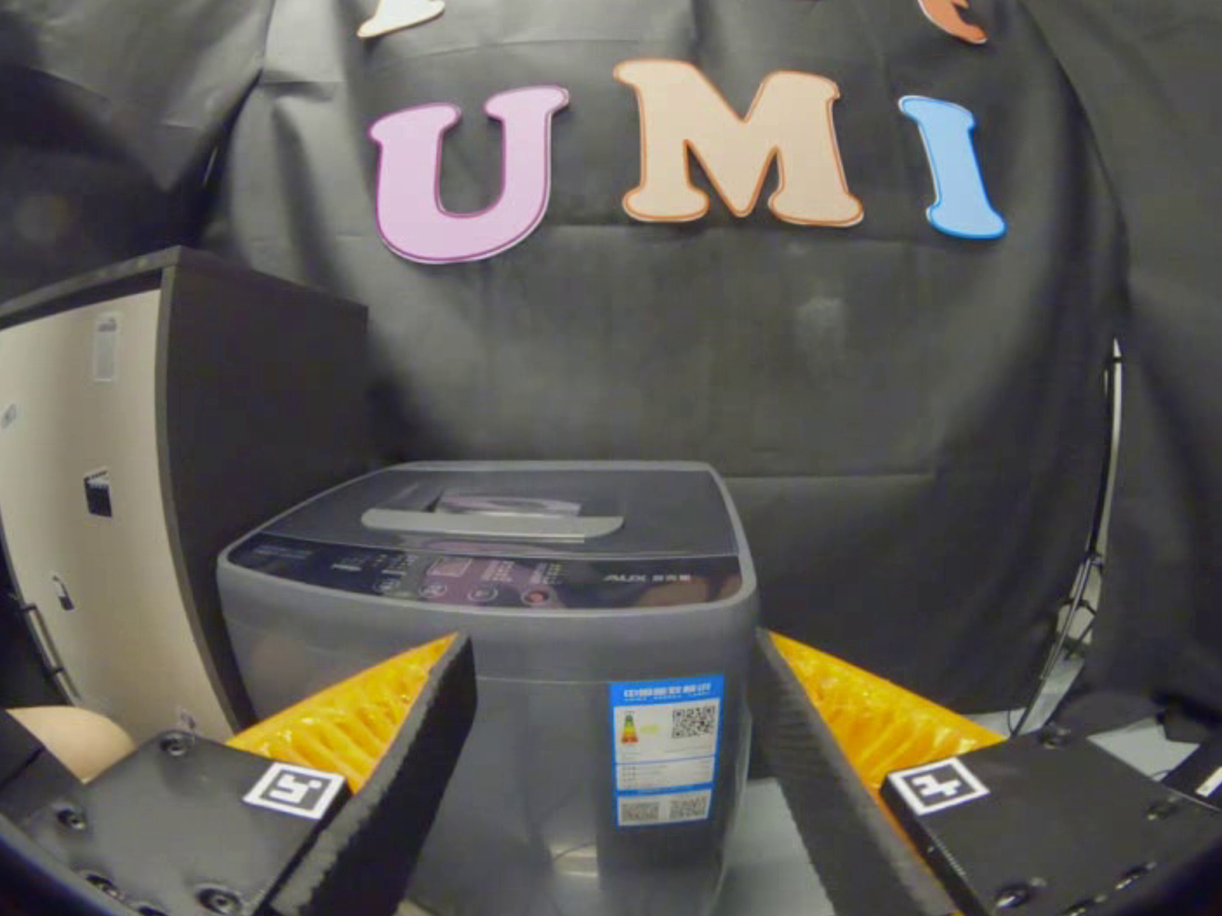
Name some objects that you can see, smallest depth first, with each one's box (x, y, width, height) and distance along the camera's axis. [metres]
1. blue letter I: [899, 96, 107, 144]; 0.705 m
2. purple letter U: [369, 85, 199, 179]; 0.719 m

